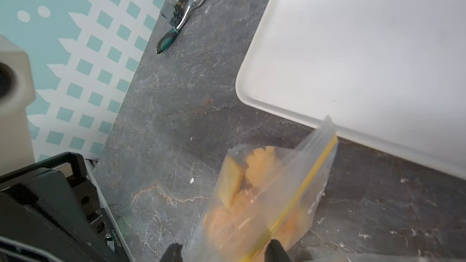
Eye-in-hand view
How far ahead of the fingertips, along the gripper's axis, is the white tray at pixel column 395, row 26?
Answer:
around 14.9 centimeters
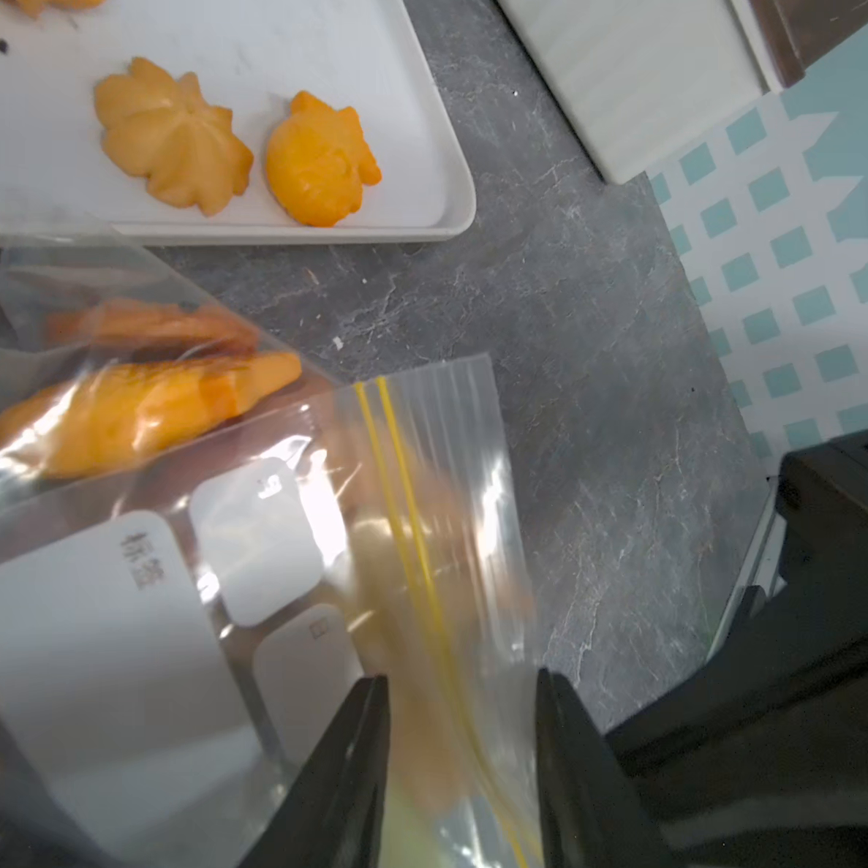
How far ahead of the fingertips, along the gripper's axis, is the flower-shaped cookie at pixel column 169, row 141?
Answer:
around 9.9 centimeters
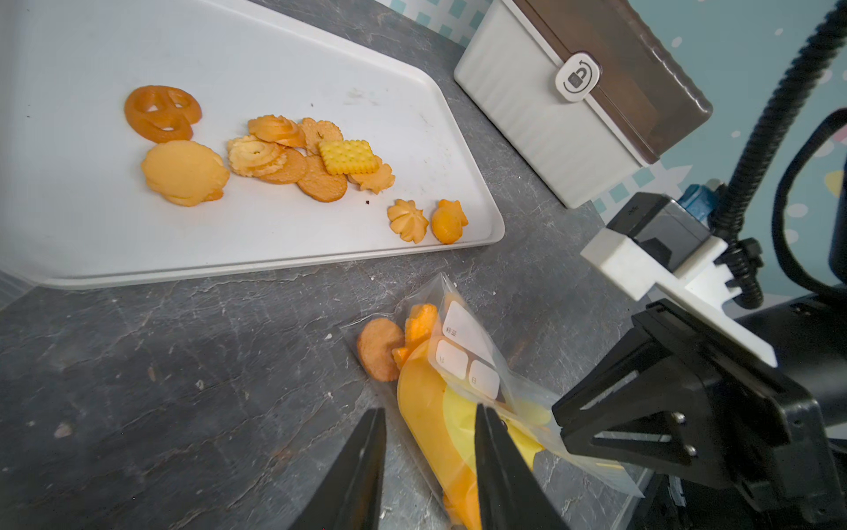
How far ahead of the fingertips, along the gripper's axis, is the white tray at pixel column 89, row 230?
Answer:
around 8.1 centimeters
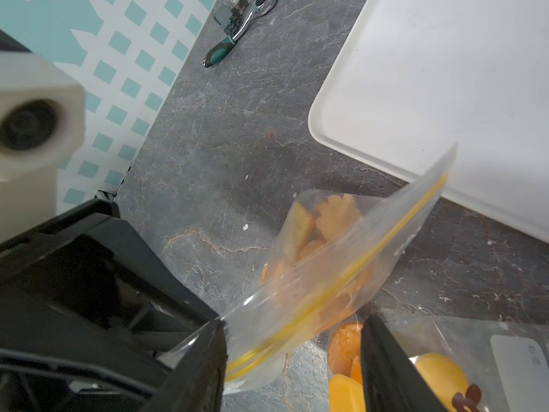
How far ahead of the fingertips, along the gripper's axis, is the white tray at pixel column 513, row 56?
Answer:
around 16.7 centimeters
